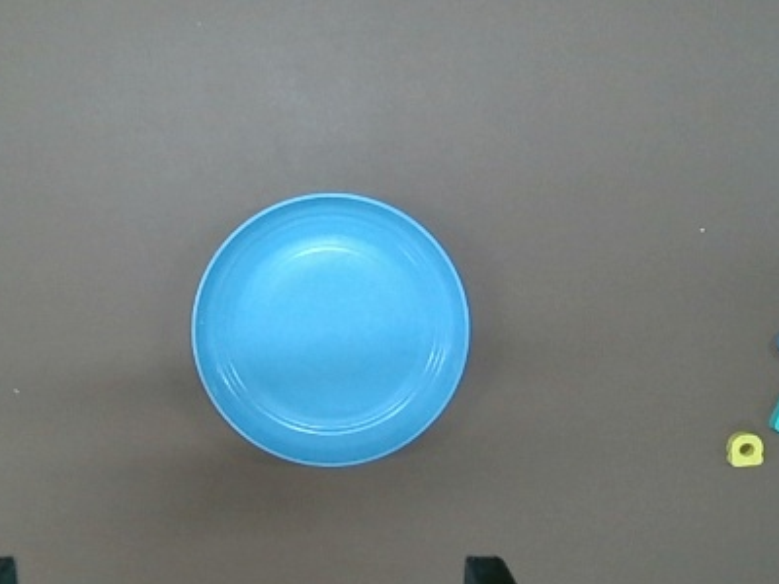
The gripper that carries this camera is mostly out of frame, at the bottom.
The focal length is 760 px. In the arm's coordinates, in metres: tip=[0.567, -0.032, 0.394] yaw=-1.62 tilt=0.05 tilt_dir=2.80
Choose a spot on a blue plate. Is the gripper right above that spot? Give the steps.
Blue plate: pixel (330, 307)
Spot straight below the gripper: (285, 300)
Gap right in the picture ≈ 0.034 m
Gap up in the picture ≈ -0.007 m
Picture right, in the arm's axes = (cos(yaw), sin(yaw)) = (cos(-1.62), sin(-1.62)) = (-0.049, -0.999)
Picture up, in the arm's axes = (-sin(yaw), cos(yaw)) = (0.999, -0.049)
Move = gap right * picture right + gap up * picture up = 0.034 * (-0.049, -0.999) + (-0.007) * (0.999, -0.049) = (-0.009, -0.034) m
Goal = tip + move = (0.567, -0.032) + (-0.009, -0.034) = (0.558, -0.066) m
Distance to move = sqrt((-0.009)^2 + (-0.034)^2) = 0.035 m
Lined up (within 0.02 m)? 0.035 >= 0.02, so no
